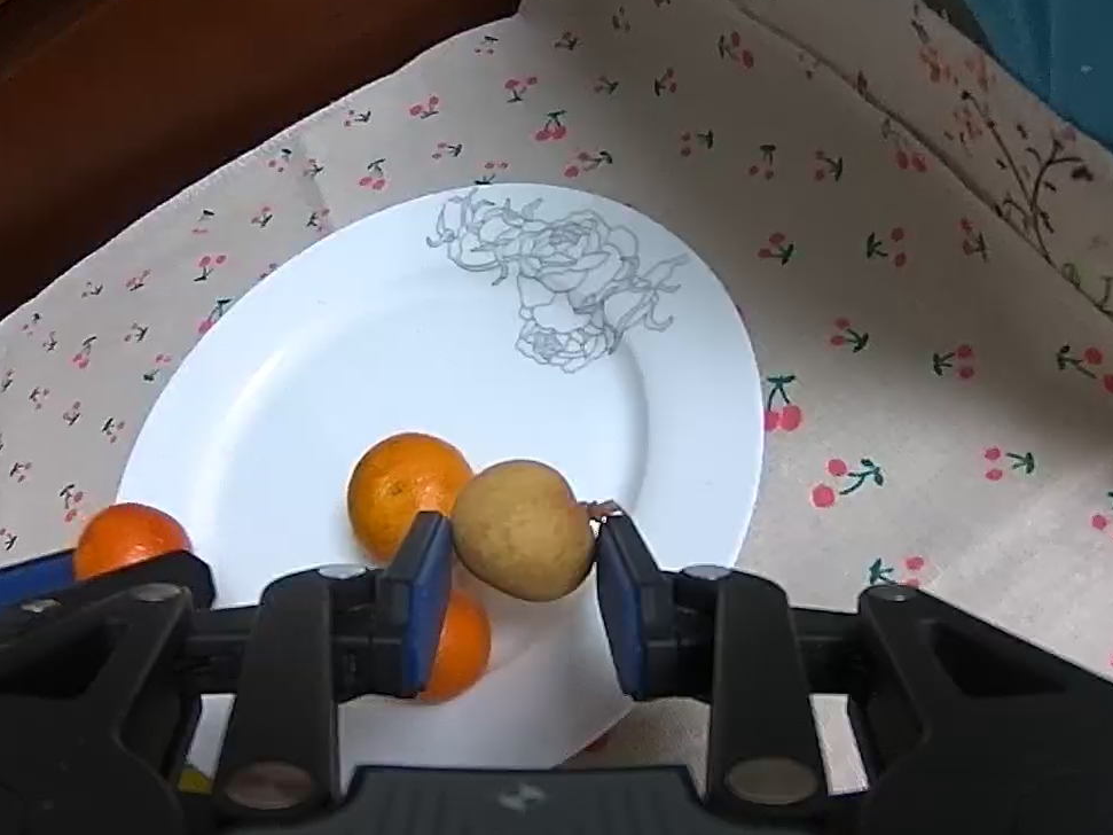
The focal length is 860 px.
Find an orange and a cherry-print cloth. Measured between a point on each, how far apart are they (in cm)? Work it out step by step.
Orange: pixel (406, 475), depth ≈ 20.5 cm
Cherry-print cloth: pixel (1043, 403), depth ≈ 17.9 cm
Difference in the image plane ≈ 15.6 cm
Depth difference = 20.5 − 17.9 = 2.6 cm
Straight-line distance = √(difference in the image plane² + depth difference²) = √(15.6² + 2.6²) = 15.8 cm
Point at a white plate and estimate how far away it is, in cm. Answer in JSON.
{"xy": [508, 320], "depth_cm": 26.4}
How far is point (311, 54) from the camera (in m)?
0.390
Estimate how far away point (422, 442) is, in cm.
21.2
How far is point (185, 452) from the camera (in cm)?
27.1
